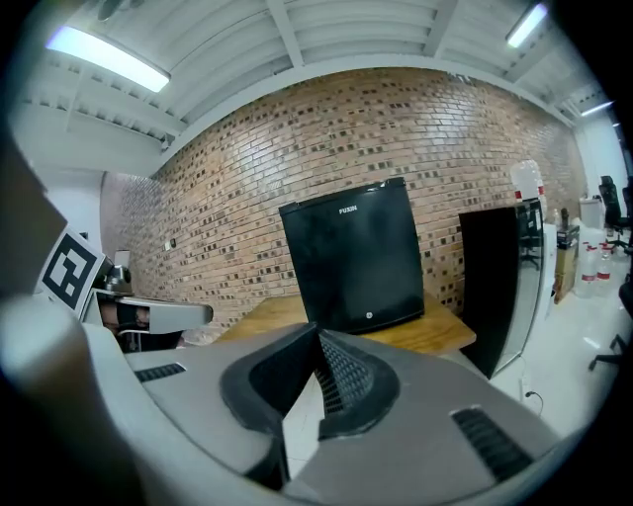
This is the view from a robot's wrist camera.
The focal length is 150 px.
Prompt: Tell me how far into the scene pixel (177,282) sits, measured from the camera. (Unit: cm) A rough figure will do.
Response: approximately 139 cm

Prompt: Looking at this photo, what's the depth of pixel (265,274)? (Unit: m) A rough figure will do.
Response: approximately 1.15 m

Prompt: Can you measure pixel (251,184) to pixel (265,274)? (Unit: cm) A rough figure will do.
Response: approximately 73 cm

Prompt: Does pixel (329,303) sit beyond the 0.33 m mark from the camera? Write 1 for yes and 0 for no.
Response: 1

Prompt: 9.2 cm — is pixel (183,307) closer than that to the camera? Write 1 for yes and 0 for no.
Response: 0

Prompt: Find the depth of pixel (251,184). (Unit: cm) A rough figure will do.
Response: approximately 109 cm

